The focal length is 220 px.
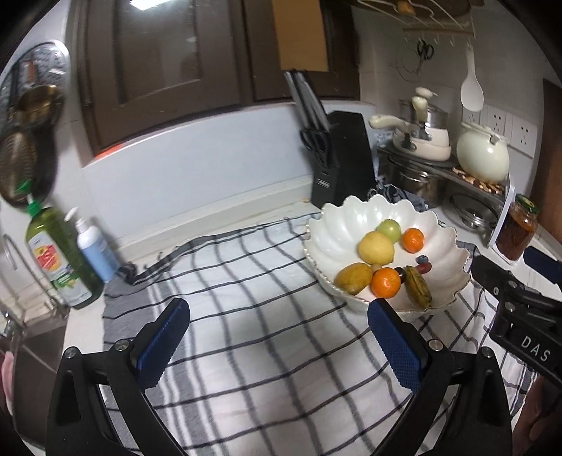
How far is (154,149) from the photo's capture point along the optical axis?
35.5cm

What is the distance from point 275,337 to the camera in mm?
273

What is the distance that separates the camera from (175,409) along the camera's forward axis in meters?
0.19

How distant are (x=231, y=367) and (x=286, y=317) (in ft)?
0.35

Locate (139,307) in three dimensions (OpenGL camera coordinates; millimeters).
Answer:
(-256, -128, -324)

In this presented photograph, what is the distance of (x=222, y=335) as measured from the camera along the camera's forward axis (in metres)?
0.28

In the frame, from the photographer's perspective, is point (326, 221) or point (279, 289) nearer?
point (279, 289)

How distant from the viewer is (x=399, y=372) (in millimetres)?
66

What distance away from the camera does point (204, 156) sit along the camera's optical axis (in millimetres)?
416

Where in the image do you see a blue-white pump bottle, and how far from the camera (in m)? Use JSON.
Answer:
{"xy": [93, 250], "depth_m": 0.319}

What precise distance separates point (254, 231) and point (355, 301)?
0.28 metres

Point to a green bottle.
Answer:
[58,260]

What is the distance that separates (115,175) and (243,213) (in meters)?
0.31

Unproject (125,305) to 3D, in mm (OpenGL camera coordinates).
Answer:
(-293, -129, -324)

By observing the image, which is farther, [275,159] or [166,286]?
[275,159]

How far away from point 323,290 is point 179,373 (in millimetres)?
252

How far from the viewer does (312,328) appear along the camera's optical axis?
27.9 centimetres

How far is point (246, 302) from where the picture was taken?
1.069 ft

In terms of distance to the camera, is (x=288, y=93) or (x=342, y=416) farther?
(x=288, y=93)
